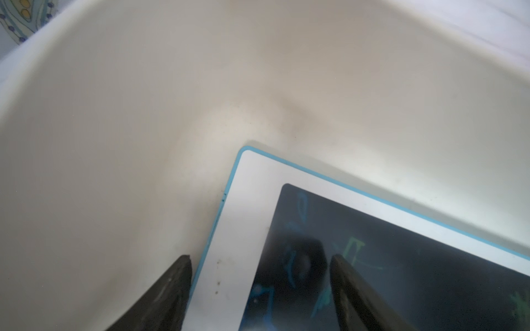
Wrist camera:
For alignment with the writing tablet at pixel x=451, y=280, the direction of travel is right.
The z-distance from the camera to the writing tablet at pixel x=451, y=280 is 4 inches.
